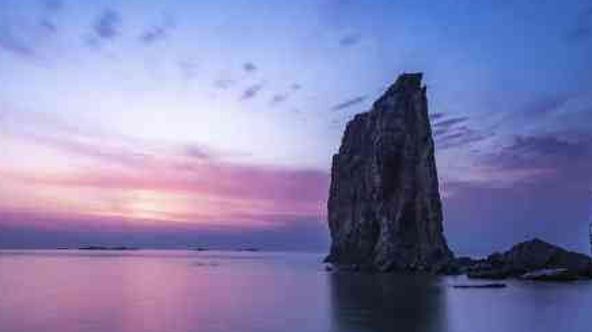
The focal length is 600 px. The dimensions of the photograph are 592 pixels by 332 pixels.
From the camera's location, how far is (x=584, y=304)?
48962 mm

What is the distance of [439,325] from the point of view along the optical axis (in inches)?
1399

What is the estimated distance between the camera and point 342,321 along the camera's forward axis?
37338 mm

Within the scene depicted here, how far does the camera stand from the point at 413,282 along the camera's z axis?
77161 mm

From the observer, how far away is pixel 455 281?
7995 cm

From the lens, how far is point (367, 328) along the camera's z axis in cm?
3414

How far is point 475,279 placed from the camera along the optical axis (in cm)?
8240

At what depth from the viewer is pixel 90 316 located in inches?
1513

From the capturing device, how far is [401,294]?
58367mm
